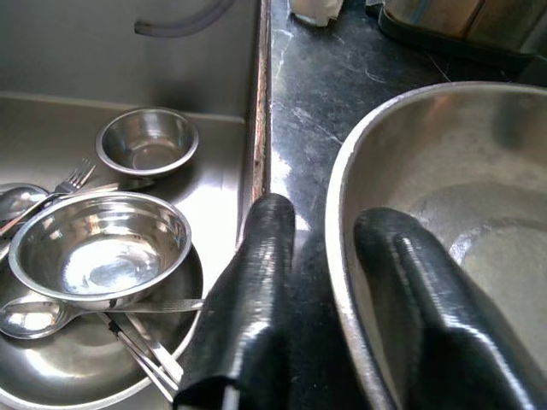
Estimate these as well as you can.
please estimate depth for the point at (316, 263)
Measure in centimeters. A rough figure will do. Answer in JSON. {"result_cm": 12}
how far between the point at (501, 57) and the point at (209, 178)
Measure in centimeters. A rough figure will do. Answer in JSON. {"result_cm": 31}
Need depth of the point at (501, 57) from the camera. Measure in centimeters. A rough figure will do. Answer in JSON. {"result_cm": 23}
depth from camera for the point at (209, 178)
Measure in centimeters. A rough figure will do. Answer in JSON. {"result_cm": 43}
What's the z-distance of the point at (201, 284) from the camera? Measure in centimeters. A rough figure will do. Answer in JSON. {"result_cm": 34}
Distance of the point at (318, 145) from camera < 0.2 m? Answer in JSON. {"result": true}
